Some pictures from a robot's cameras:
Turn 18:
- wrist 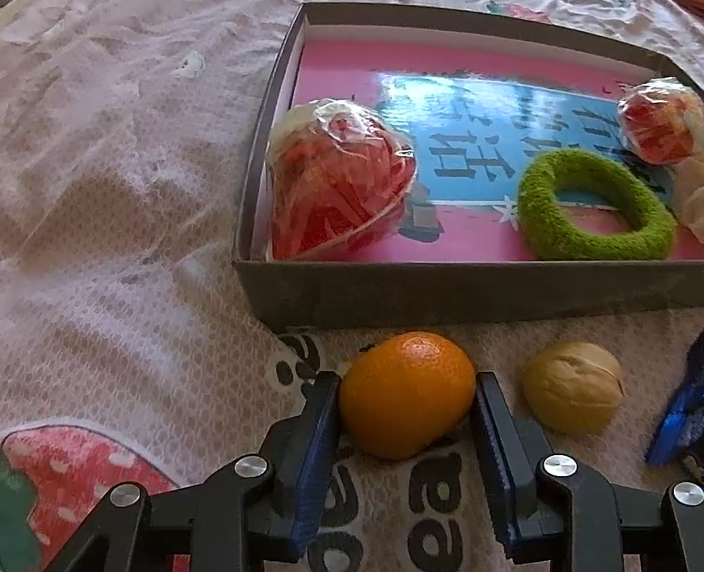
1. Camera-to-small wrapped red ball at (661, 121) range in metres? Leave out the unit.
0.176
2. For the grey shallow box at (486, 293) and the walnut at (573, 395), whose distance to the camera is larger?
grey shallow box
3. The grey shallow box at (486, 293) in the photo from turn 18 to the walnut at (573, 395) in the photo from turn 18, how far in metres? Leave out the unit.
0.044
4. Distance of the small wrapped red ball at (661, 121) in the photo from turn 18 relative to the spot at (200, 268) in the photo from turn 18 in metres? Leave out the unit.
0.240
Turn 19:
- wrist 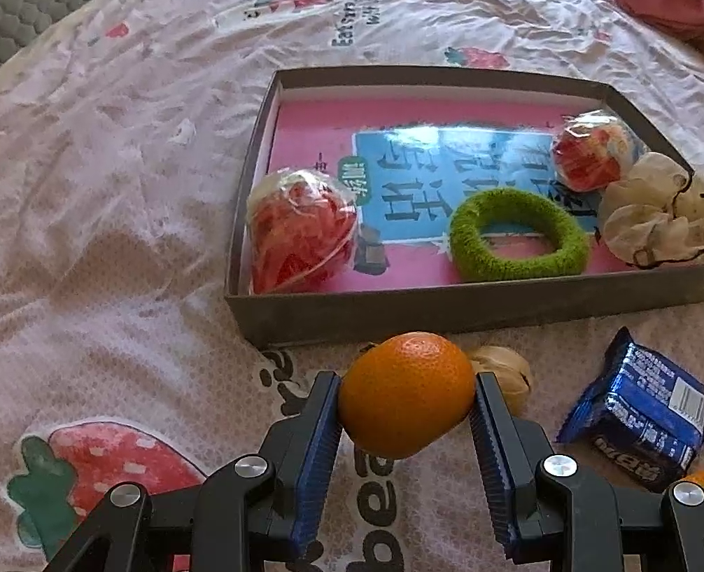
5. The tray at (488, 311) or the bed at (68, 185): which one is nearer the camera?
tray
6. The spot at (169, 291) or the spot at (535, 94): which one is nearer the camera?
spot at (169, 291)
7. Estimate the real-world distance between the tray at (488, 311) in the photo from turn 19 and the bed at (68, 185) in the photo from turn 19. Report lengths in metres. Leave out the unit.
0.287
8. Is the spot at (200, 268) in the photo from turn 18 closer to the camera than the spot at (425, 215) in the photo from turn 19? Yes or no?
Yes.
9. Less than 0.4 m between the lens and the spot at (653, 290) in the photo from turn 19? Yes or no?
Yes.
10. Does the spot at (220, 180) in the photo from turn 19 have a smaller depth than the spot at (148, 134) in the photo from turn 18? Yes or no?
No.
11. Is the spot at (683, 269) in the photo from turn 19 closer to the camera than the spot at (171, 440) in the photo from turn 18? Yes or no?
No.
